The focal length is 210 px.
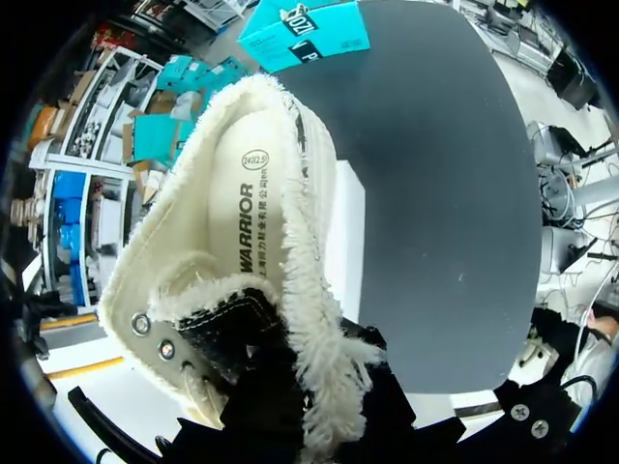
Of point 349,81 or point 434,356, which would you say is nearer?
point 434,356

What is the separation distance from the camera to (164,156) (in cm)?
117.2

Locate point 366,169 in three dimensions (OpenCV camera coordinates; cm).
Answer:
(9.1, -12.1, 34.4)

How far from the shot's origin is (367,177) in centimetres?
34.4

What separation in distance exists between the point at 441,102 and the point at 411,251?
30.8 cm

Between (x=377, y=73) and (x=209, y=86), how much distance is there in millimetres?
1753

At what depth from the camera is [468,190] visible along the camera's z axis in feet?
0.903

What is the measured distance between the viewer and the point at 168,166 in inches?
43.74

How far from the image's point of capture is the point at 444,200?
0.293 metres

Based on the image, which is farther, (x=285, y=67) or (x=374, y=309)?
(x=285, y=67)

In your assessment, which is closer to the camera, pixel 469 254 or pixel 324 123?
pixel 469 254

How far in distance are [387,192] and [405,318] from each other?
0.725 feet

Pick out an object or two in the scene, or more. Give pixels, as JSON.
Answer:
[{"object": "small metal eyelets", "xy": [142, 323]}, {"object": "black canvas tongue", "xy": [237, 329]}]

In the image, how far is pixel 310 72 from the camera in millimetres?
388

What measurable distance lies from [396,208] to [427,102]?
9.32 inches

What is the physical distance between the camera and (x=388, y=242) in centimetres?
32.8

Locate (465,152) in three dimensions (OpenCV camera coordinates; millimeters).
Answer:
(274, -155, 274)

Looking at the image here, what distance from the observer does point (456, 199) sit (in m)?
0.285
